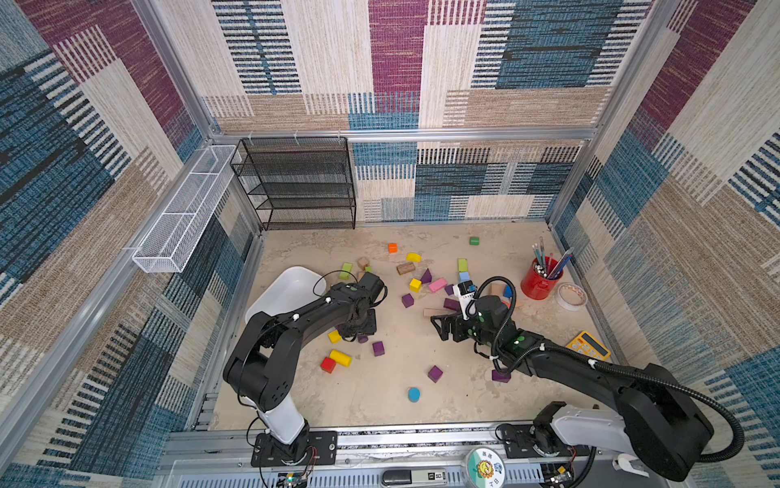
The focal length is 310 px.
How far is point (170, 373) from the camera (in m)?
0.776
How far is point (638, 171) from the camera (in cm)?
82.8
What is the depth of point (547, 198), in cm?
120.1
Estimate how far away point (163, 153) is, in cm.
77.0
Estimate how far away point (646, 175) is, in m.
0.799
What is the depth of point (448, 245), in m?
1.167
